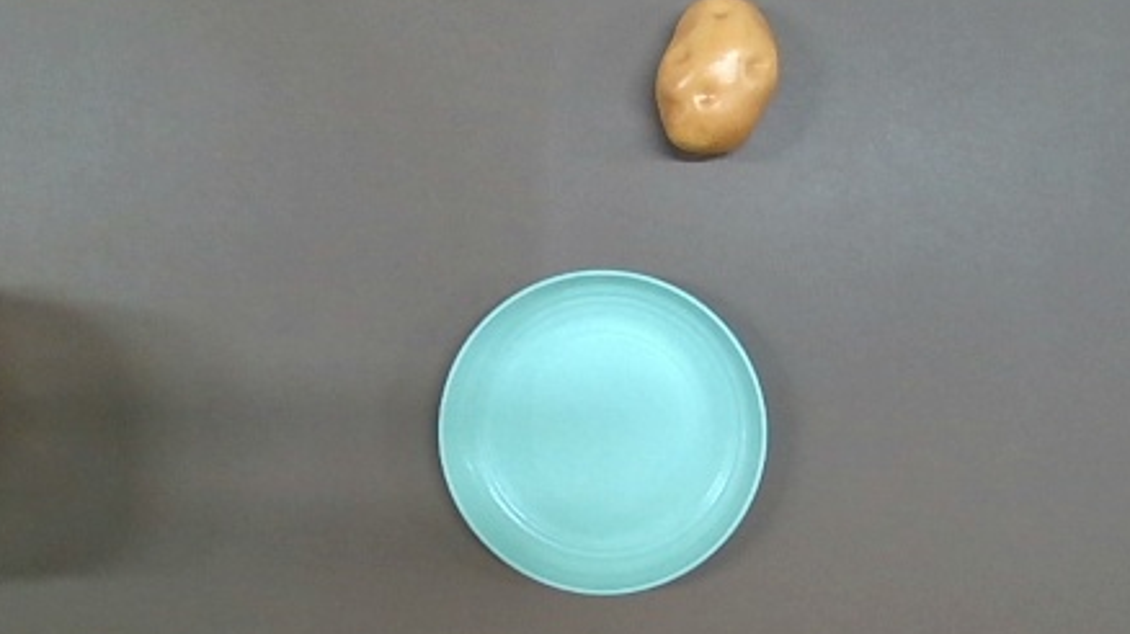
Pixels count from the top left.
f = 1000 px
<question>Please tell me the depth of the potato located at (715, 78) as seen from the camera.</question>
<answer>0.553 m</answer>
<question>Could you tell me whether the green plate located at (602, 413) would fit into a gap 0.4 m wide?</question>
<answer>yes</answer>
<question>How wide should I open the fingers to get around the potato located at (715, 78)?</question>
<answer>0.064 m</answer>
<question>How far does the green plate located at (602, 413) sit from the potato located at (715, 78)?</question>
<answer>0.210 m</answer>
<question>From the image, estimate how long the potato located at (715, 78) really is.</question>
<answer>0.090 m</answer>
